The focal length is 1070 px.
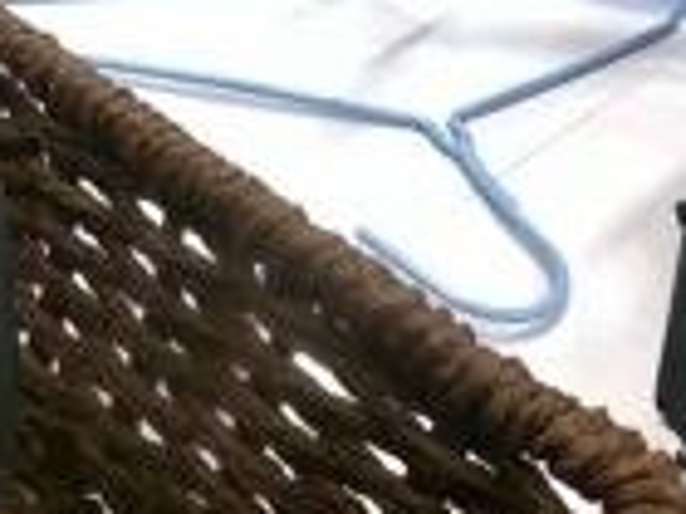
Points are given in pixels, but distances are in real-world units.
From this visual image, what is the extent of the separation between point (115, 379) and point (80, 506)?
0.169ft

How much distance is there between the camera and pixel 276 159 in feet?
1.163

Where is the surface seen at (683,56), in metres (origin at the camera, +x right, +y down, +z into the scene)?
(0.134, -0.079, 0.441)

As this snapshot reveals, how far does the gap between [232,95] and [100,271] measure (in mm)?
199

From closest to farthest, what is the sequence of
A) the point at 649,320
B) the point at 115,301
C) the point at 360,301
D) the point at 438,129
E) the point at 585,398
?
1. the point at 360,301
2. the point at 115,301
3. the point at 585,398
4. the point at 649,320
5. the point at 438,129

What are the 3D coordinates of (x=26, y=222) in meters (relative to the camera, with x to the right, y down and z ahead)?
(-0.060, -0.006, 0.198)

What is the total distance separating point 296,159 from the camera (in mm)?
356

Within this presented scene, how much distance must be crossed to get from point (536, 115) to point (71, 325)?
0.780ft

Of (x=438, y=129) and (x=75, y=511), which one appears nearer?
(x=75, y=511)

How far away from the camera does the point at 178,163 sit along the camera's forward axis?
163 mm

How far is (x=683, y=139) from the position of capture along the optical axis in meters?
0.395

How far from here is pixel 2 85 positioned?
0.190 metres

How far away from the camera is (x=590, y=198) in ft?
1.187

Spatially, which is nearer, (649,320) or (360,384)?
(360,384)

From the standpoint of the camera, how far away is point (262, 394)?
16.7 centimetres

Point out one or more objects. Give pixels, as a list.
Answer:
- hangers (463, 134)

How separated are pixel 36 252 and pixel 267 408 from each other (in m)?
0.062

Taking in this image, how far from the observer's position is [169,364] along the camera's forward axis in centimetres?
18.2
